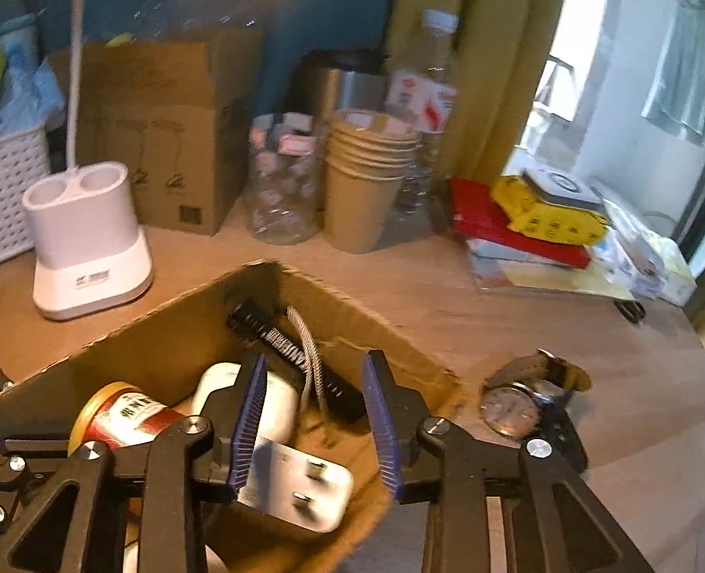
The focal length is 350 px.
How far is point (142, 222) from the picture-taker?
28.4cm

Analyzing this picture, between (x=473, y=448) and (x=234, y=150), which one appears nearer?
(x=473, y=448)

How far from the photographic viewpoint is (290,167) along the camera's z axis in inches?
9.95

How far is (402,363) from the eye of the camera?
0.543 ft

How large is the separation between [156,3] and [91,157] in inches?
6.77

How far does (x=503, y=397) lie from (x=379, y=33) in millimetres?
340

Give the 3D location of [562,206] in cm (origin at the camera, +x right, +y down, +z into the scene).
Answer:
(22.2, -7.9, 31.0)

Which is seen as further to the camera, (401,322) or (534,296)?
(534,296)

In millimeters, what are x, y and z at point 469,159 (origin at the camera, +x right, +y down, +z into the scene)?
(146, -153, 392)

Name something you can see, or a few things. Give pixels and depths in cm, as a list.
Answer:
- white plug adapter (302, 486): 10.8 cm
- gold-lidded red can (121, 419): 10.8 cm
- open cardboard box (161, 345): 14.9 cm
- wristwatch (522, 402): 18.6 cm
- brown carton (166, 125): 22.3 cm

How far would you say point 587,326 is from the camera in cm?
30.0

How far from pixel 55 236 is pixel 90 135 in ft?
0.344

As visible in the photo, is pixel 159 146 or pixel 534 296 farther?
pixel 534 296

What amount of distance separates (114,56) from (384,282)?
0.937ft

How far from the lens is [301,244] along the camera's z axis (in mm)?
313

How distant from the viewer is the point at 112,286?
0.687 feet

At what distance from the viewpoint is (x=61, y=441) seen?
10.6cm

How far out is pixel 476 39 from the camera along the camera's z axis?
0.280 metres
